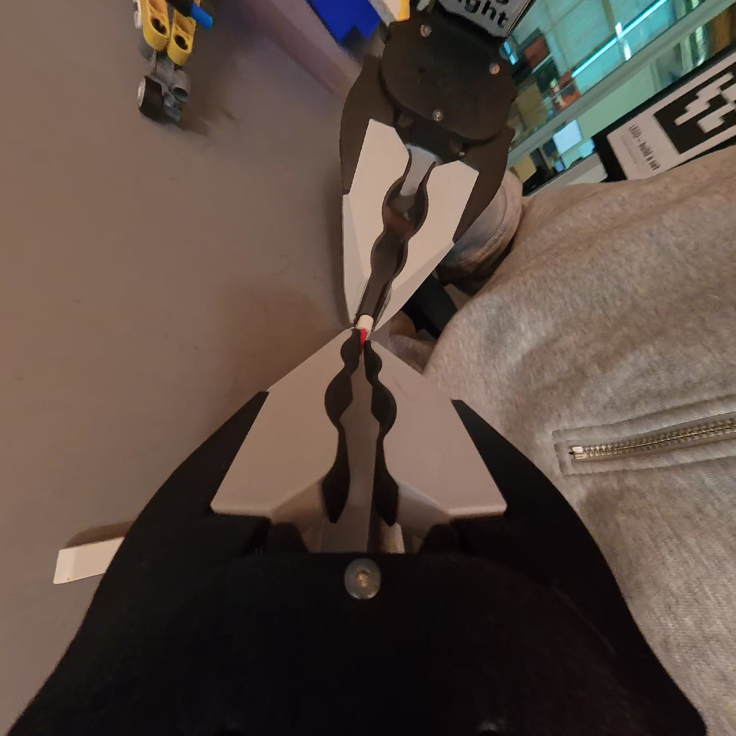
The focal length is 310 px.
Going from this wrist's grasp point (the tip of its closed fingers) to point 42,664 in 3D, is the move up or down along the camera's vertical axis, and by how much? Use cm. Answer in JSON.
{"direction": "down", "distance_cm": 8.9}

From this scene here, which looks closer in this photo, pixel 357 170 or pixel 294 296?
pixel 357 170

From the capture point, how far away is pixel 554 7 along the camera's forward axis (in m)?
3.624

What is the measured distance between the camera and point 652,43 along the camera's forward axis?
2566mm

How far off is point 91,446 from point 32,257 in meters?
0.066

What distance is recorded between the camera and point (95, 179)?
4.87 inches

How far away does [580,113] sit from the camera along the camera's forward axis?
2995 millimetres

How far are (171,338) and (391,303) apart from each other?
10.2 cm

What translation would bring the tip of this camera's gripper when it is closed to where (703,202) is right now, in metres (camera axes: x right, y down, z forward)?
(0.198, -0.083, 0.030)

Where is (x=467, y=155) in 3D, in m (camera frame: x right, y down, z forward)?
(0.054, -0.114, 0.166)

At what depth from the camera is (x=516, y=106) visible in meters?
3.865

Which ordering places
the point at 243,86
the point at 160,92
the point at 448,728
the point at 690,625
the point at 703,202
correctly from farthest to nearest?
1. the point at 243,86
2. the point at 703,202
3. the point at 160,92
4. the point at 690,625
5. the point at 448,728

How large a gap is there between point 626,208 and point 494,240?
98 millimetres

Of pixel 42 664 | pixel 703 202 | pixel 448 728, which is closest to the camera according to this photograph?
pixel 448 728

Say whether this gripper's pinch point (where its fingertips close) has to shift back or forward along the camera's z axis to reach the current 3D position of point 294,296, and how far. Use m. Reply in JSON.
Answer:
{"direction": "forward", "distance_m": 0.028}

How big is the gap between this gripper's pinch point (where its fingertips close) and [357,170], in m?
0.086

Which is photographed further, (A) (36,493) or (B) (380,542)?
(B) (380,542)

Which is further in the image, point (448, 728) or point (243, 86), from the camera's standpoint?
point (243, 86)

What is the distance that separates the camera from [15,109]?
112mm

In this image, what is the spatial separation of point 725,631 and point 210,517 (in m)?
0.180

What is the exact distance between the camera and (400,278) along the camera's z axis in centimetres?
16.0

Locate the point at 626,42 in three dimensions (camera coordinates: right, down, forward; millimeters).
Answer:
(2936, -3697, 3506)

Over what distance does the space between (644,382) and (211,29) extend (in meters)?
0.341

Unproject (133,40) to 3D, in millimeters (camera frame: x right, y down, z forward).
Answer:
(-120, -167, 157)

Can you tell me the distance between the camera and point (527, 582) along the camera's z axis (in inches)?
1.96

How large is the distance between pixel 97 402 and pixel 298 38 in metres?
0.365

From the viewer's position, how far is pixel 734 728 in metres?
0.101
